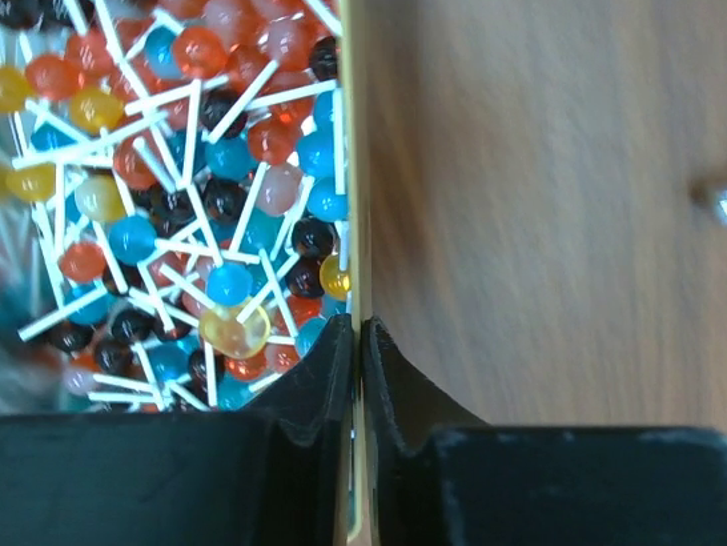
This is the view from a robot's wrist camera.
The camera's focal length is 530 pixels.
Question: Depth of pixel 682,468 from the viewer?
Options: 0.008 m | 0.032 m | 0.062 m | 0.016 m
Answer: 0.032 m

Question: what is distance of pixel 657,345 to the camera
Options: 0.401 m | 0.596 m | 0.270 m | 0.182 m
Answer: 0.182 m

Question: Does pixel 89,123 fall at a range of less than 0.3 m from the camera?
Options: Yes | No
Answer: Yes

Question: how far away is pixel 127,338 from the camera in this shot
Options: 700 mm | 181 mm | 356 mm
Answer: 181 mm

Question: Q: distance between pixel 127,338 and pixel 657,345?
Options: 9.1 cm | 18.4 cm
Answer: 18.4 cm

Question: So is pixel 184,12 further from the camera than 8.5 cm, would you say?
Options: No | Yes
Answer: Yes

